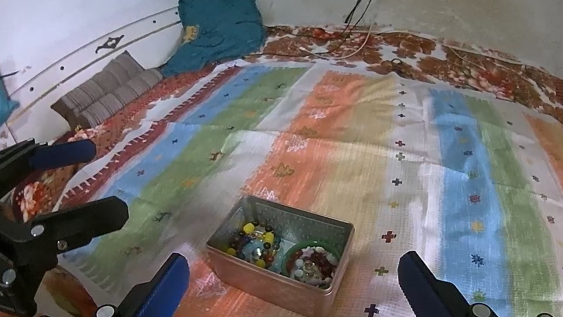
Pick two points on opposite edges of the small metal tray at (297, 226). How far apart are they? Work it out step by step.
True span: about 11.1 cm
Edges: (260, 298), (294, 208)
Apparent span = sqrt((294 - 260)^2 + (298 - 208)^2) = 96 px
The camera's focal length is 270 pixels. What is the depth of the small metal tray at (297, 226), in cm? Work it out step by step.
Distance = focal length * true span / apparent span = 270 * 11.1 / 96 = 31.2 cm
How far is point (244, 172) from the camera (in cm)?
44.8
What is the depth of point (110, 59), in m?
0.785
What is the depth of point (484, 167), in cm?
42.0
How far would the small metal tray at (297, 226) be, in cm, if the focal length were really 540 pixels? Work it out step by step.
Distance = focal length * true span / apparent span = 540 * 11.1 / 96 = 62.4 cm
